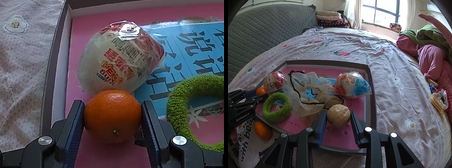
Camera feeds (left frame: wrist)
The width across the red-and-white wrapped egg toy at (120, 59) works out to 6.3 cm.
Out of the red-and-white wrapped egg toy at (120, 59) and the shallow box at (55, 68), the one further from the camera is the shallow box.
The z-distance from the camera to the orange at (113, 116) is 10.1 cm.
